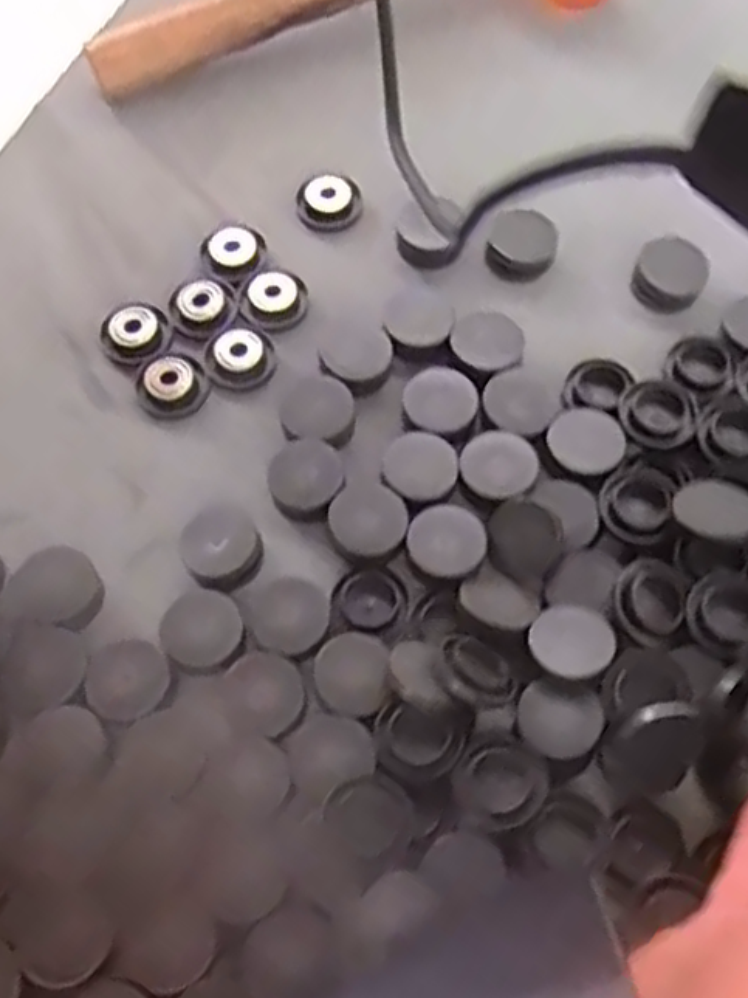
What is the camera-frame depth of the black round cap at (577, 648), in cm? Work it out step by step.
Edges: (527, 642), (617, 642)
Real size across the view ~ 3.6 cm
Size in pixels = 617 - 527 = 90 px
Focal length ~ 950 px
Distance from the camera = focal length * real size / size in pixels = 950 * 3.6 / 90 = 38.0 cm
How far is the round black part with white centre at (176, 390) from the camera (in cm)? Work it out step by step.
Edges: (136, 386), (208, 386)
Real size across the view ~ 3.2 cm
Size in pixels = 208 - 136 = 72 px
Distance from the camera = focal length * real size / size in pixels = 950 * 3.2 / 72 = 42.2 cm
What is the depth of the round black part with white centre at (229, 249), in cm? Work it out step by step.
Edges: (201, 252), (265, 252)
Real size across the view ~ 3.1 cm
Size in pixels = 265 - 201 = 64 px
Distance from the camera = focal length * real size / size in pixels = 950 * 3.1 / 64 = 46.0 cm
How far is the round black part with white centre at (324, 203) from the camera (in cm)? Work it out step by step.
Edges: (295, 203), (362, 203)
Real size across the view ~ 3.3 cm
Size in pixels = 362 - 295 = 67 px
Distance from the camera = focal length * real size / size in pixels = 950 * 3.3 / 67 = 46.8 cm
